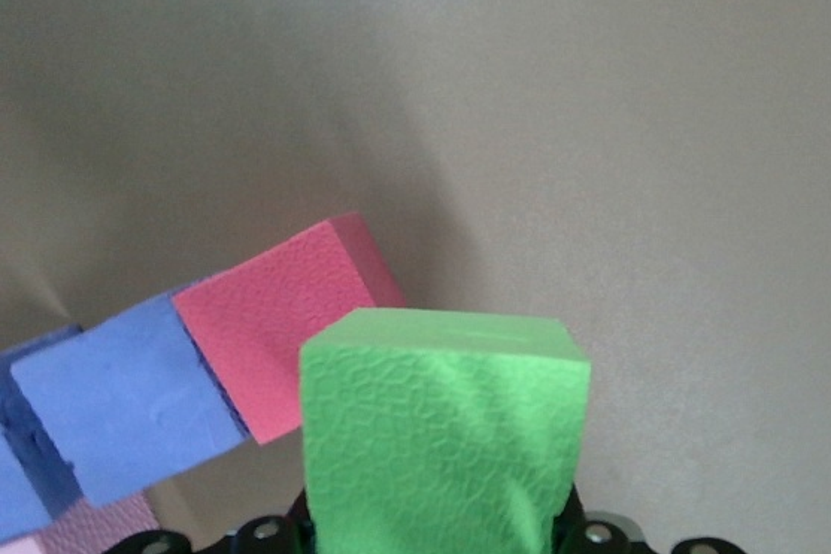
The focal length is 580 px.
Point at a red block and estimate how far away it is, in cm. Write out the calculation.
Position in the image: (284, 342)
Edges: (215, 372), (391, 277)
Size in pixels = √((391 - 215)² + (372 - 277)²) = 200 px
Physical size ≈ 7.2 cm
Depth = focal length · physical size / size in pixels = 580 · 7.2 / 200 = 20.9 cm
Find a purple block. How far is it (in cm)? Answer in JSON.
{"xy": [129, 415], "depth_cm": 19.5}
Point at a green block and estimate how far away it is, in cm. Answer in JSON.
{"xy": [442, 469], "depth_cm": 11.7}
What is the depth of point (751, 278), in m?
0.256
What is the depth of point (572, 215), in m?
0.248
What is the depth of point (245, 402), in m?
0.196
